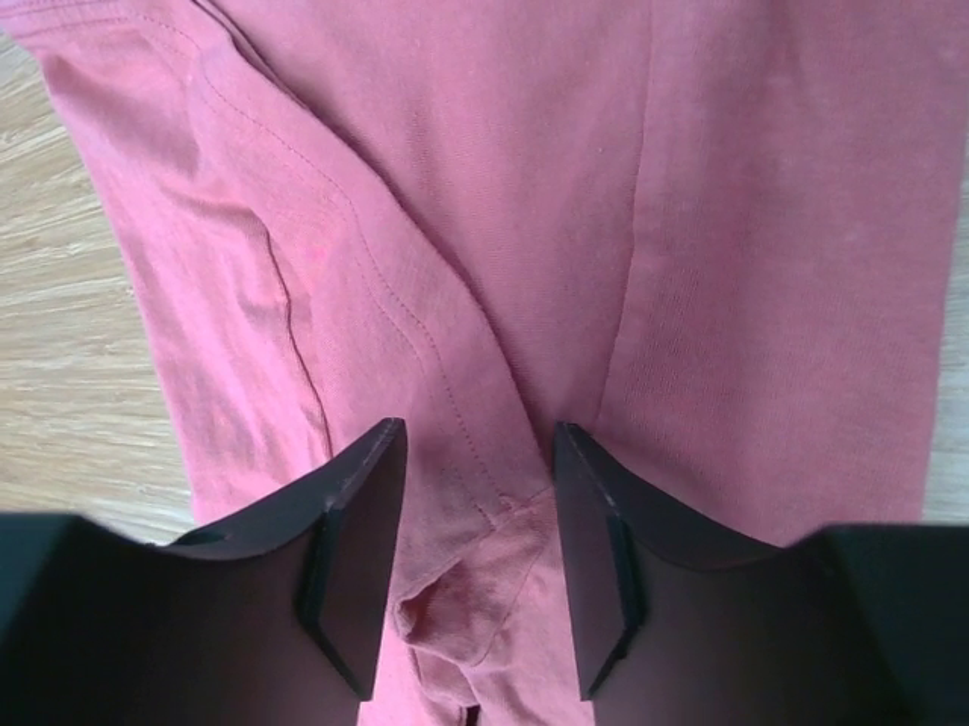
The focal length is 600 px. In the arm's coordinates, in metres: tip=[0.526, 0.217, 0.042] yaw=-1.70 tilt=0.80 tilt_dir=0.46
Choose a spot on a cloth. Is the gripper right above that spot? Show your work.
Cloth: at (657, 223)
Going straight down, the gripper lands at: (481, 430)
Error right in the picture ≈ 0.040 m
Error up in the picture ≈ 0.053 m
Picture right, in the arm's axes = (cos(yaw), sin(yaw)) = (cos(-1.70), sin(-1.70)) = (-0.129, -0.992)
Picture up, in the arm's axes = (-sin(yaw), cos(yaw)) = (0.992, -0.129)
Move = error right × picture right + error up × picture up = 0.040 × (-0.129, -0.992) + 0.053 × (0.992, -0.129) = (0.047, -0.047) m
New position = tip + move = (0.526, 0.217) + (0.047, -0.047) = (0.573, 0.170) m
Distance to move = √(0.047² + (-0.047)²) = 0.066 m
Lined up (within 0.02 m)? 0.066 ≥ 0.02, so no
